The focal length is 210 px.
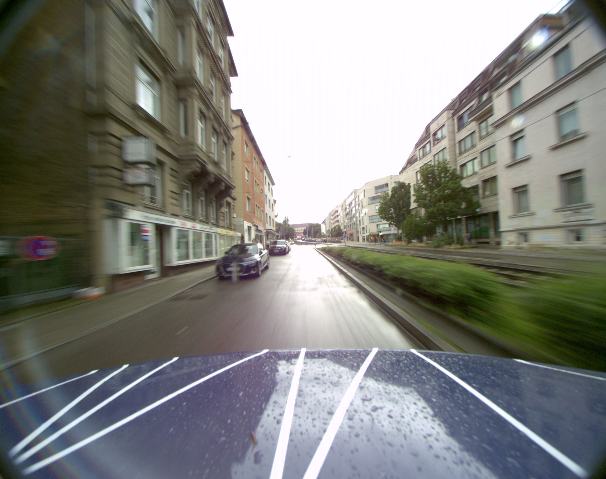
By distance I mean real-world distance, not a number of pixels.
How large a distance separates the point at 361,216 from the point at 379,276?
70.3 metres

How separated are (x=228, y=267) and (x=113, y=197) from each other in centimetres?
413

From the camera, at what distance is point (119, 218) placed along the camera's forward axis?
6.36m

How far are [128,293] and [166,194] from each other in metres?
4.24

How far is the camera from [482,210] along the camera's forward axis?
76.5 feet

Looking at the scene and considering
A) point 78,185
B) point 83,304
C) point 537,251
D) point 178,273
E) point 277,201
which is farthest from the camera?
point 277,201

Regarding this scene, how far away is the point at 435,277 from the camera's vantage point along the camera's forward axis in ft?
13.5

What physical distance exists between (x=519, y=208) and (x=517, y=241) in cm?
278

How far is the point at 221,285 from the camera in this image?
807 cm

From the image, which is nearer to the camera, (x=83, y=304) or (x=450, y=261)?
(x=83, y=304)

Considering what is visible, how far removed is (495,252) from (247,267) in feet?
69.9

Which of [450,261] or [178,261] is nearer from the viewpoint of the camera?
[178,261]

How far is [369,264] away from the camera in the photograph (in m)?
7.06

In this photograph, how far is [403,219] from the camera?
1353 inches

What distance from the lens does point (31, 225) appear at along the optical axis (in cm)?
636

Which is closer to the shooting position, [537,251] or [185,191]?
[185,191]

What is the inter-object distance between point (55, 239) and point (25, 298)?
73.2 inches

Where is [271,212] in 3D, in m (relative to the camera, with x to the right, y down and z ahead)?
(-6.05, -5.35, 39.05)

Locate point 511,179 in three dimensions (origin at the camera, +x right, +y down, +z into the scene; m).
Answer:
(16.92, -5.07, 17.35)

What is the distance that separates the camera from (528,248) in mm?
16170

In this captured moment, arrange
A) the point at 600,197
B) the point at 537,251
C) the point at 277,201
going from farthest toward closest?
the point at 277,201, the point at 537,251, the point at 600,197

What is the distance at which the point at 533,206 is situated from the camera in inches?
622

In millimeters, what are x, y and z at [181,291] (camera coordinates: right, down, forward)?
(-4096, 1654, 7117)
